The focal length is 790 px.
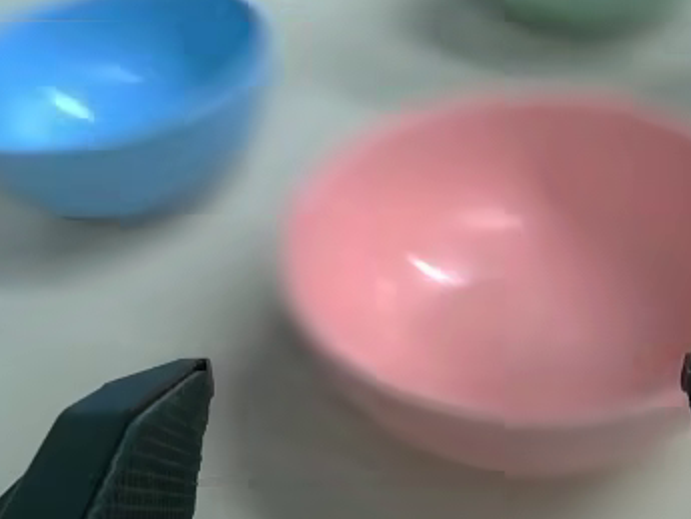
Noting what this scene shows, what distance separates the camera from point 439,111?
26.2 cm

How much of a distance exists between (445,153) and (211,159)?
0.09 meters

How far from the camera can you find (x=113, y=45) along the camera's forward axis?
0.36m

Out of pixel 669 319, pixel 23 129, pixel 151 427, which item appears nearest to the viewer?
pixel 151 427

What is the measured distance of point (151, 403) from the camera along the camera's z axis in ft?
0.27

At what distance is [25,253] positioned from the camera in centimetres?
31.3

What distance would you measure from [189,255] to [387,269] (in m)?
0.08

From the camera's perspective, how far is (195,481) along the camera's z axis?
9.5 centimetres

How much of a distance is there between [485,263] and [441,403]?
100mm

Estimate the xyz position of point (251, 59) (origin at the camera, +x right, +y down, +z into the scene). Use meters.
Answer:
(-0.038, -0.080, 0.327)

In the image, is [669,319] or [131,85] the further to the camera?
[131,85]

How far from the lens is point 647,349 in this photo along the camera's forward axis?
0.761 feet

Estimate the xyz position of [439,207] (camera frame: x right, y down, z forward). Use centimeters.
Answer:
(3.3, -1.8, 27.8)

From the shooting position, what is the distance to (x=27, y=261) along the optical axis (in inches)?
12.14

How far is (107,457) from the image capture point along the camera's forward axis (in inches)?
2.77

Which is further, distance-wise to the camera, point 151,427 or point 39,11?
point 39,11

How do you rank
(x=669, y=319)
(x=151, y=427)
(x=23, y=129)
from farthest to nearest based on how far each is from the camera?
(x=23, y=129), (x=669, y=319), (x=151, y=427)

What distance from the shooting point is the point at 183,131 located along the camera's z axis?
279 mm

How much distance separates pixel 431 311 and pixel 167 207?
122mm

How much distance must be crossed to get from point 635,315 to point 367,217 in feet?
0.29

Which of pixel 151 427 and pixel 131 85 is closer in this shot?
pixel 151 427

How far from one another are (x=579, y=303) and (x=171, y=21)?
22.1 cm

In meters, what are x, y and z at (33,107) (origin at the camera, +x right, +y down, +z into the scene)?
(-0.130, -0.063, 0.340)
